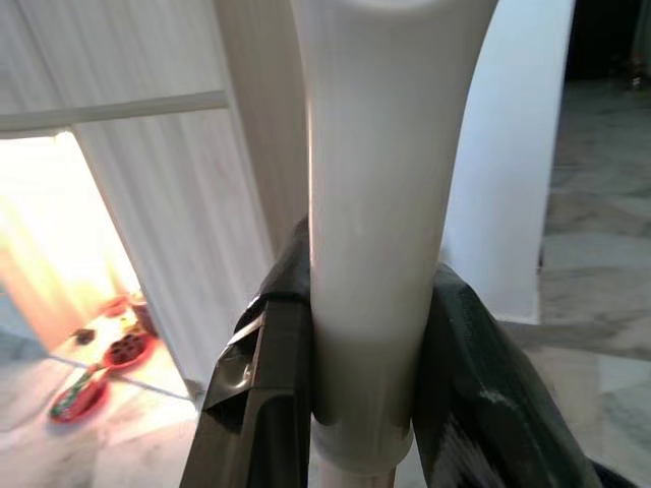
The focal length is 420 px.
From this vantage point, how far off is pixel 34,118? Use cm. 80.4 cm
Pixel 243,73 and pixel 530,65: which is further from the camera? Pixel 530,65
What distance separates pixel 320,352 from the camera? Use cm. 7.3 cm
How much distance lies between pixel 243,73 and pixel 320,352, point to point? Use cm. 64.5 cm
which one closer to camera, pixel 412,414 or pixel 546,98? Pixel 412,414
